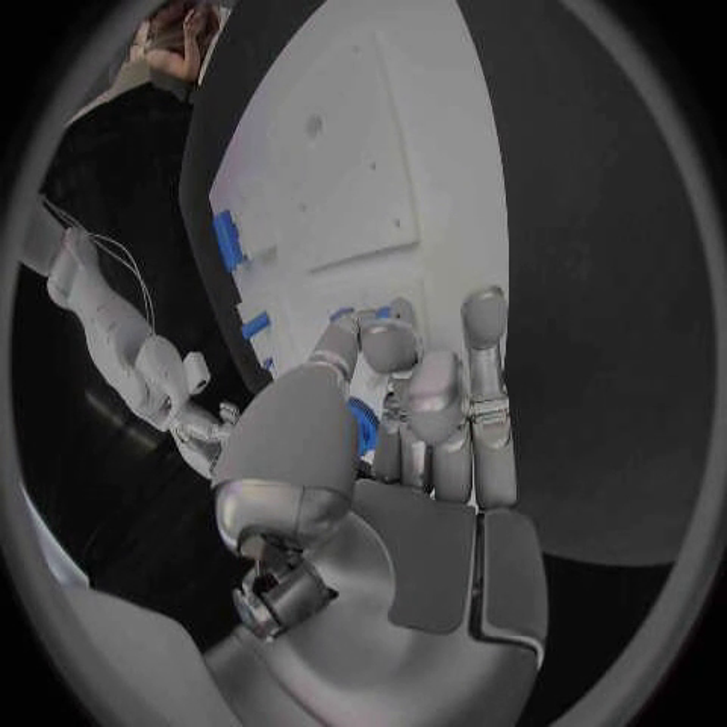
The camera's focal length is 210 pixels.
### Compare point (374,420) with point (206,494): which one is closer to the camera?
point (374,420)

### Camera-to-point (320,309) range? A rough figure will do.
218 mm

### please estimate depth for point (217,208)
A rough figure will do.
254 mm

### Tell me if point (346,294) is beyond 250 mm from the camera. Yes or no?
no

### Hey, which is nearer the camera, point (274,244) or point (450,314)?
point (450,314)

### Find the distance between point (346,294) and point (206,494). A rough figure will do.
1221 mm

